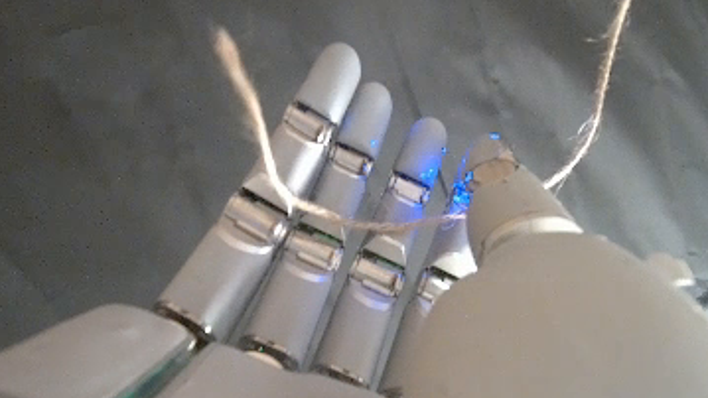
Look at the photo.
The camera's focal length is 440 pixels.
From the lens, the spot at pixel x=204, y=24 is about 39 centimetres away.
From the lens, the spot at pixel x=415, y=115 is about 48 centimetres away.
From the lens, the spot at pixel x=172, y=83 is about 39 centimetres away.
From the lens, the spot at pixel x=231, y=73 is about 40 centimetres away.
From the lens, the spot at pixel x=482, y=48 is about 51 centimetres away.
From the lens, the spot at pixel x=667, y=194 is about 67 centimetres away.
